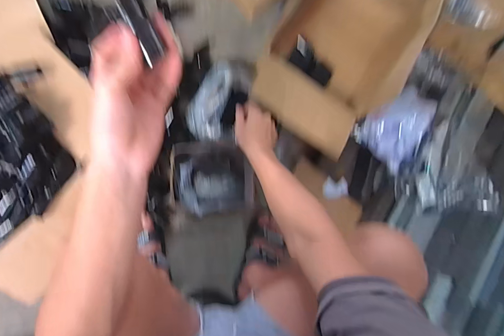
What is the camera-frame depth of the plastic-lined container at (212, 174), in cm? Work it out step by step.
Opposite edges: (170, 178), (253, 178)
Actual span across the view ≈ 21.6 cm
Span in pixels = 253 − 170 = 83 px
Focal length ≈ 300 px
Distance = focal length × actual span / span in pixels = 300 × 21.6 / 83 = 78.1 cm
